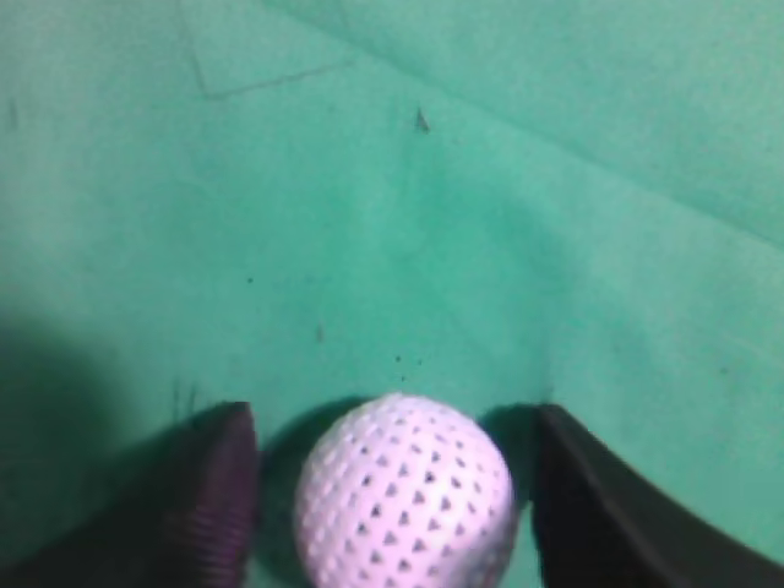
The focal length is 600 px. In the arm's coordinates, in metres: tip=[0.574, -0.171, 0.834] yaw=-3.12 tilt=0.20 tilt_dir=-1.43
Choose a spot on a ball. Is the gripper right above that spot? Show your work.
Ball: pixel (406, 497)
Going straight down, the gripper lands at: (388, 398)
Error right in the image: about 0.003 m
Error up in the image: about -0.006 m
Image right, in the arm's axes = (cos(yaw), sin(yaw)) = (cos(-3.12), sin(-3.12)) = (-1.000, -0.022)
Image up, in the arm's axes = (-sin(yaw), cos(yaw)) = (0.022, -1.000)
Move = error right * image right + error up * image up = 0.003 * (-1.000, -0.022) + (-0.006) * (0.022, -1.000) = (-0.003, 0.006) m
Goal = tip + move = (0.574, -0.171) + (-0.003, 0.006) = (0.571, -0.165) m
Distance to move = sqrt((-0.003)^2 + 0.006^2) = 0.007 m
Lined up (within 0.02 m)? 0.007 < 0.02, so yes
